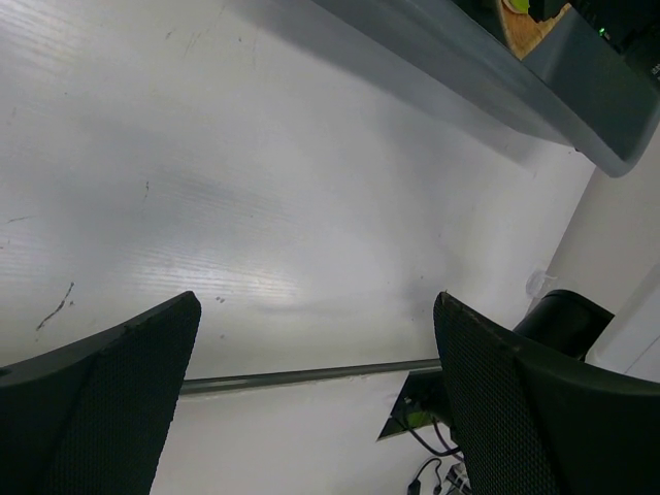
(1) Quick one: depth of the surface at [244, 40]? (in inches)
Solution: 11.5 inches
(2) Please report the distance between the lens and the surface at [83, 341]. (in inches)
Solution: 3.7 inches
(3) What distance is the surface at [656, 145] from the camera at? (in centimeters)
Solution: 74.0 centimeters
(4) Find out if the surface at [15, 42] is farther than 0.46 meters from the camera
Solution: no
